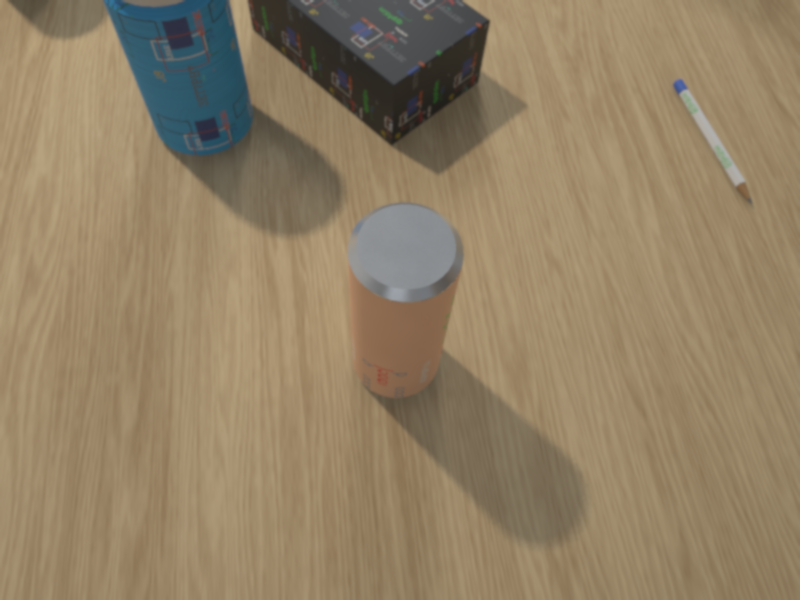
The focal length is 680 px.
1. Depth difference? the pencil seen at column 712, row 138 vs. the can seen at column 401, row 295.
21.4 centimeters
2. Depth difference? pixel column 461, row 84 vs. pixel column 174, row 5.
13.6 centimeters
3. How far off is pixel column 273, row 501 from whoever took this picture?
38.2 centimeters
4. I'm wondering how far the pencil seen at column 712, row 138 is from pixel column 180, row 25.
38.2 centimeters
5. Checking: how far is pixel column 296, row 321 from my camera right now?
43.5 centimeters
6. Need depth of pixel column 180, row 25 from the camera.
38.9 centimeters
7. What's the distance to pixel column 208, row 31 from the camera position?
40.4 centimeters
